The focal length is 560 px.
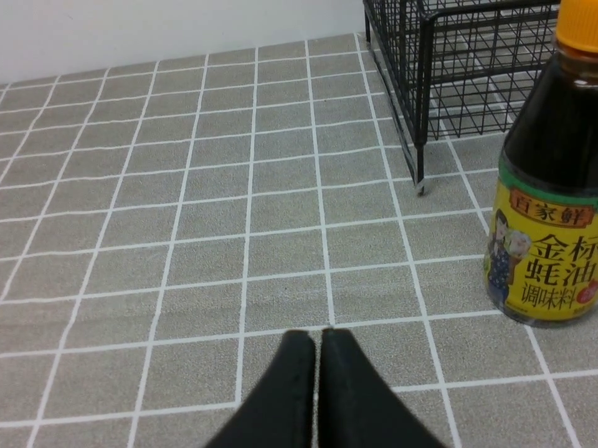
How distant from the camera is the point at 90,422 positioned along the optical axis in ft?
0.863

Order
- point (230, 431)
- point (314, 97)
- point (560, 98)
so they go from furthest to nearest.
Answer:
point (314, 97), point (560, 98), point (230, 431)

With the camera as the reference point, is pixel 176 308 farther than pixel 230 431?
Yes

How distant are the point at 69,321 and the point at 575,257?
10.13 inches

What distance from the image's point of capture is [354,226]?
347mm

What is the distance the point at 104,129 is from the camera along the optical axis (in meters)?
0.464

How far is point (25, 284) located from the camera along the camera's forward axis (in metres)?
0.336

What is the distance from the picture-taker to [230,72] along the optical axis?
1.708 feet

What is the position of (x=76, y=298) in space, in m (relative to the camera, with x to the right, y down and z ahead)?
(-0.127, 0.043, 0.323)

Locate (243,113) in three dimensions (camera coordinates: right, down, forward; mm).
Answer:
(-45, -91, 463)

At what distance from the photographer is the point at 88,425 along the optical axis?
0.261 metres

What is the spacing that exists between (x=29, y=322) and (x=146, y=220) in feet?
0.309

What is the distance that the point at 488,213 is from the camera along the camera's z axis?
343 mm

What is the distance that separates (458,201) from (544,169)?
0.132m

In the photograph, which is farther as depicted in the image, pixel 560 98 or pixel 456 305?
pixel 456 305

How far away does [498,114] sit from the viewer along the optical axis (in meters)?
0.421

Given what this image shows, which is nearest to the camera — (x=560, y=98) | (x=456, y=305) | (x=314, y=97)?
(x=560, y=98)

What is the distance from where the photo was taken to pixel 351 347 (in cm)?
10.4

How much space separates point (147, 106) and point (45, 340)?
24.5cm

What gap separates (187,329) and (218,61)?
1.048 feet

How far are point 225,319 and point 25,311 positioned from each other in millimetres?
116

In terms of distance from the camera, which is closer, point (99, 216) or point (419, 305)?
point (419, 305)

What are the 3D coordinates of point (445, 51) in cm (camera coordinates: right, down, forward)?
(12.1, -14.4, 47.0)
